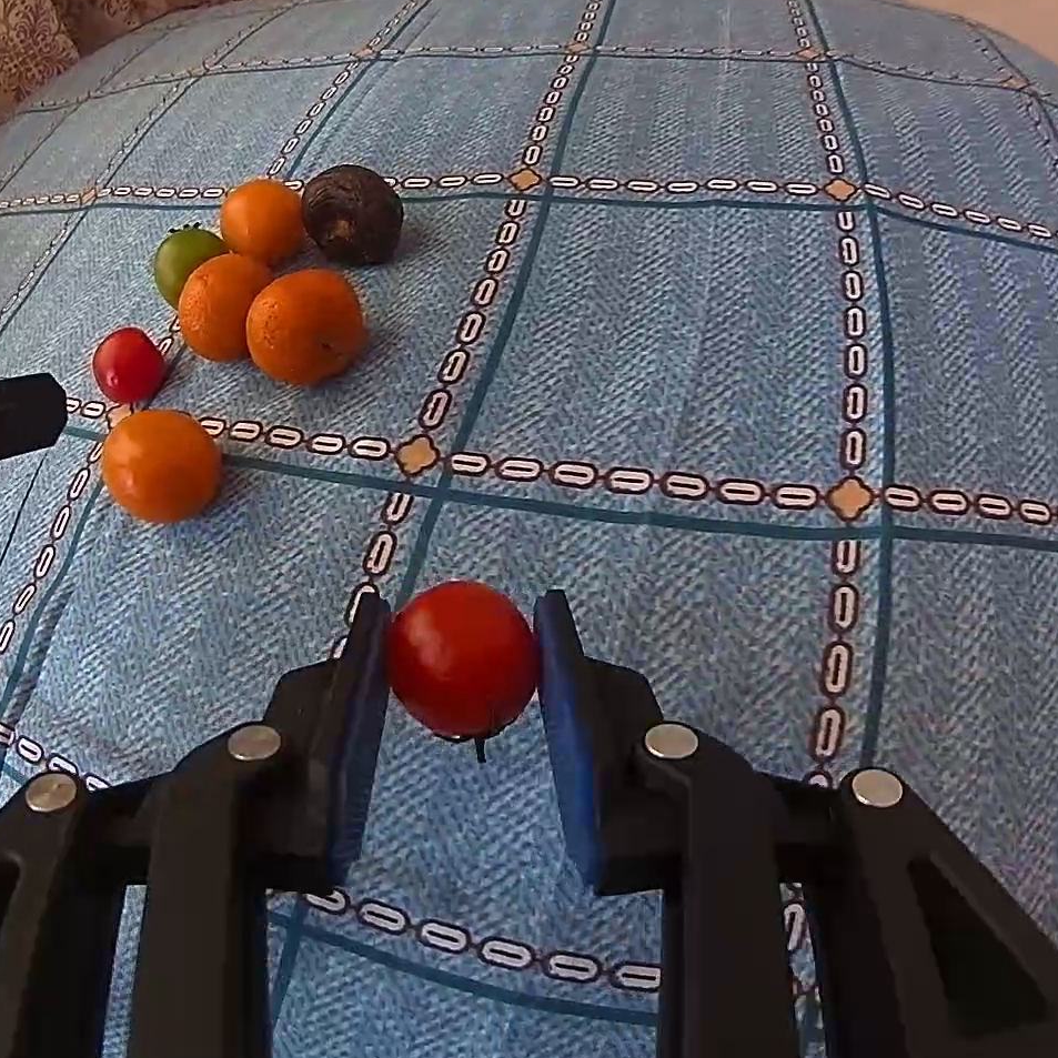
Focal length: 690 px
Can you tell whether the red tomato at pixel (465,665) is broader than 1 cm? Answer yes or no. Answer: yes
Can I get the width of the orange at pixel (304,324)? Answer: 3.7 cm
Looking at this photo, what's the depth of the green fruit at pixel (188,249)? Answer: 24.4 cm
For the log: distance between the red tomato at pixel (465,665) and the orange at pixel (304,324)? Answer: 13.2 cm
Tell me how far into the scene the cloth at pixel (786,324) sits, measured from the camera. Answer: 20.3 cm
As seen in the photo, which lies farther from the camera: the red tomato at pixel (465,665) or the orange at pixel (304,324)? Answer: the orange
